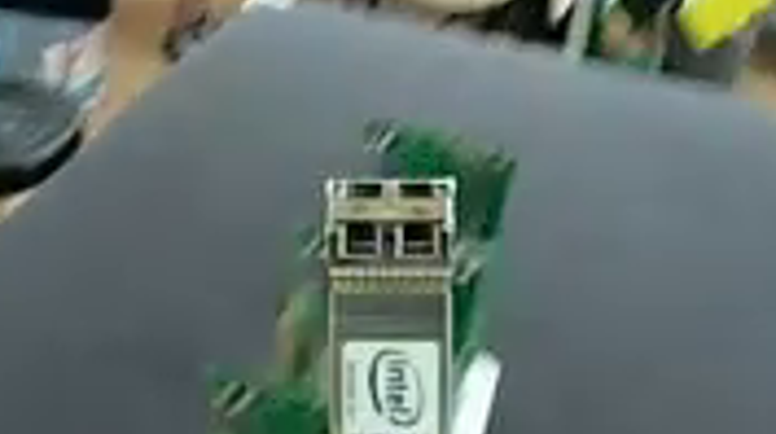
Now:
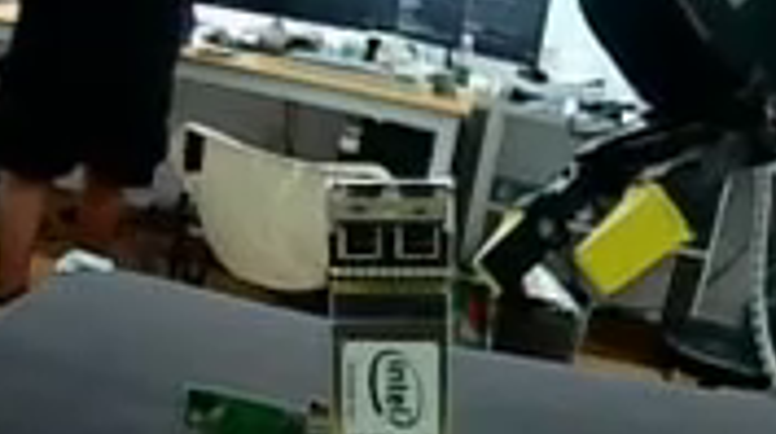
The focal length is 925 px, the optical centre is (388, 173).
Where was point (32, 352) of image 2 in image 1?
[225, 86]
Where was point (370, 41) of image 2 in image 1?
out of view
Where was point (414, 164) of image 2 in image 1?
out of view
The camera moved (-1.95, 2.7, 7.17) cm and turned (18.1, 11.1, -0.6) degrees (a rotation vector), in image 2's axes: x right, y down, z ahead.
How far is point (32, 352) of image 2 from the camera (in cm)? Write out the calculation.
Same point in image 1: (225, 86)
Lens distortion: too large to triangulate
Depth ≈ 58.9 cm
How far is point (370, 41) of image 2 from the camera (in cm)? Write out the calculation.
Same point in image 1: out of view, so can't triangulate
Depth ≈ 292.3 cm
